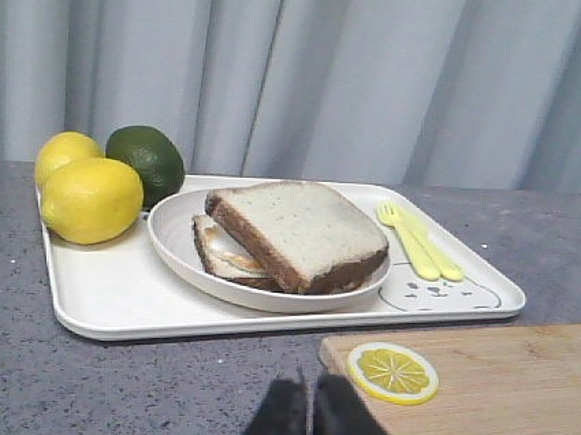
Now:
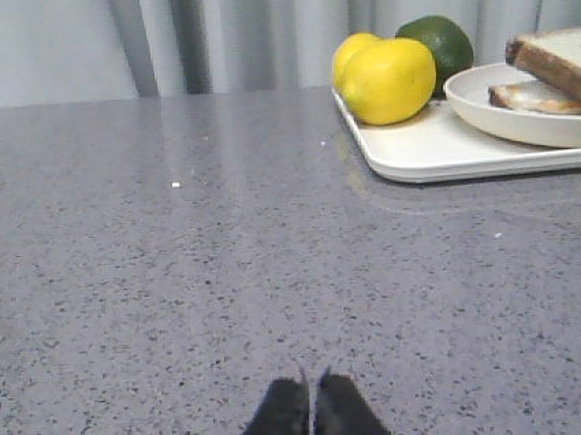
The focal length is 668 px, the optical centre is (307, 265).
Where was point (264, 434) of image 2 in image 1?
on the gripper
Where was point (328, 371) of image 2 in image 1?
out of view
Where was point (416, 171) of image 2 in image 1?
[101, 332]
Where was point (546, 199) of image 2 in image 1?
[219, 372]
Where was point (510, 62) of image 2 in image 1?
[209, 212]
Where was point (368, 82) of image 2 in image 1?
[68, 206]
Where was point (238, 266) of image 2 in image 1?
out of view
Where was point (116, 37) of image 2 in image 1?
out of view
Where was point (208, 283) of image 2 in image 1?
out of view
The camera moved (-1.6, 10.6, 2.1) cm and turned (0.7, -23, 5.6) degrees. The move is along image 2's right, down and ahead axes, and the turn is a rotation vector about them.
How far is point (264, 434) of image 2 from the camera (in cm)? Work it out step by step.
Match in image 1: it moves with the camera, so can't triangulate
Depth by eye ~ 9.8 cm
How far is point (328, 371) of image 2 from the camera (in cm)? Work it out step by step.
Match in image 1: out of view, so can't triangulate
Depth by eye ~ 24.8 cm
